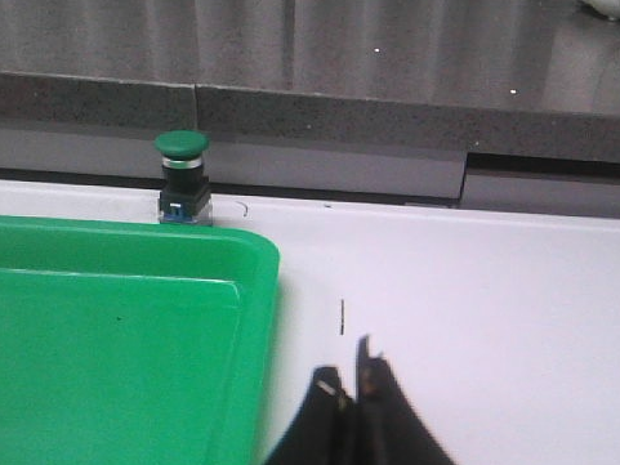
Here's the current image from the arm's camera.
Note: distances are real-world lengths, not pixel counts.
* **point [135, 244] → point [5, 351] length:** 10.2 centimeters
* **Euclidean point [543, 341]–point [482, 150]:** 18.5 centimeters
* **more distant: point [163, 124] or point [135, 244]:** point [163, 124]
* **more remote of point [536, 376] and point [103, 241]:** point [103, 241]
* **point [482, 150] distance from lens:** 51.9 centimeters
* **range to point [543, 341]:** 39.5 centimeters
